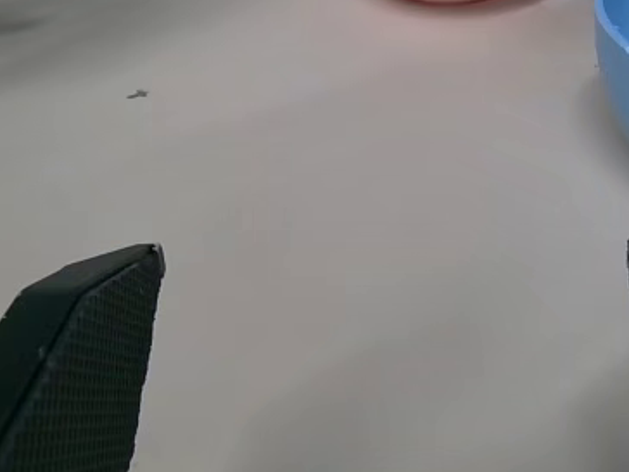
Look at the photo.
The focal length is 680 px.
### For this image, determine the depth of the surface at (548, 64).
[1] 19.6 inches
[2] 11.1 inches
2

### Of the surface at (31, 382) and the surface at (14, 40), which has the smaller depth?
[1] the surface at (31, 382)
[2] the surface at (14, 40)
1

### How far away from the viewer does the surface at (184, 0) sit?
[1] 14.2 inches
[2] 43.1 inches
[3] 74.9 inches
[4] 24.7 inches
1

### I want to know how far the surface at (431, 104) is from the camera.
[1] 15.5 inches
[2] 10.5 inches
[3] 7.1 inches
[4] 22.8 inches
2

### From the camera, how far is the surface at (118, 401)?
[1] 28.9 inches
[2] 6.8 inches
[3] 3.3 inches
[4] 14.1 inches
3

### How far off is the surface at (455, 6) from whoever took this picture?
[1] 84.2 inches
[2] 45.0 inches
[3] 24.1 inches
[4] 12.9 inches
4

